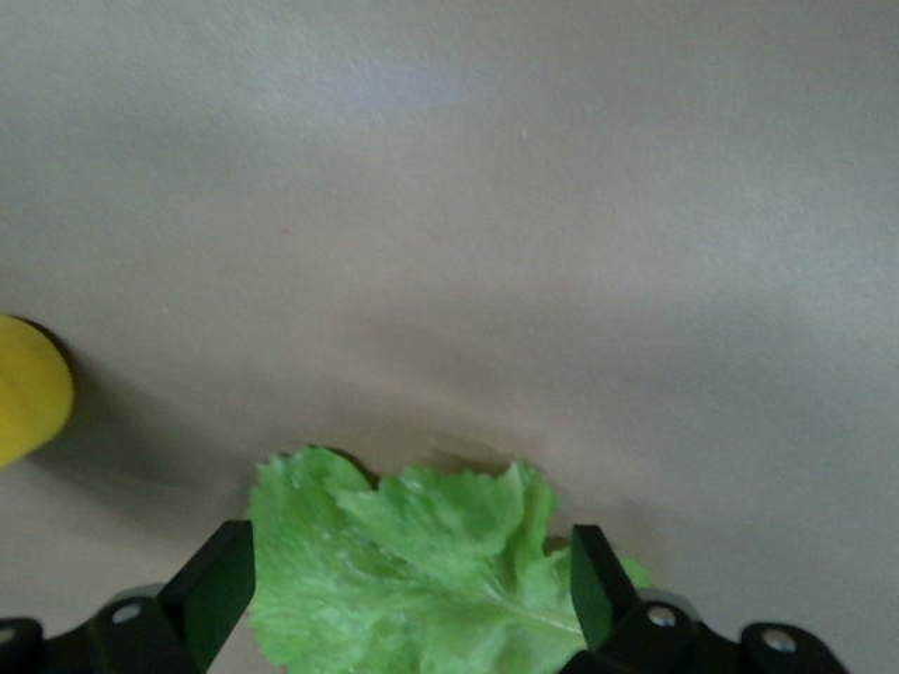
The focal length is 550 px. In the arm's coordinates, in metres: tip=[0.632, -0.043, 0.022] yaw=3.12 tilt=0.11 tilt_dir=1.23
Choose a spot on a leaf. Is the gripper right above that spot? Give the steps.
Leaf: pixel (422, 583)
Where the gripper would land: (417, 537)
Gap right in the image ≈ 0.000 m
Gap up in the image ≈ -0.027 m
Image right, in the arm's axes = (cos(yaw), sin(yaw)) = (cos(3.12), sin(3.12)) = (-1.000, 0.022)
Image up, in the arm's axes = (-sin(yaw), cos(yaw)) = (-0.022, -1.000)
Move = gap right × image right + gap up × image up = 0.000 × (-1.000, 0.022) + (-0.027) × (-0.022, -1.000) = (0.001, 0.027) m
New position = tip + move = (0.632, -0.043) + (0.001, 0.027) = (0.633, -0.016) m
Distance to move = √(0.001² + 0.027²) = 0.027 m
Lined up (within 0.02 m)? 0.027 ≥ 0.02, so no
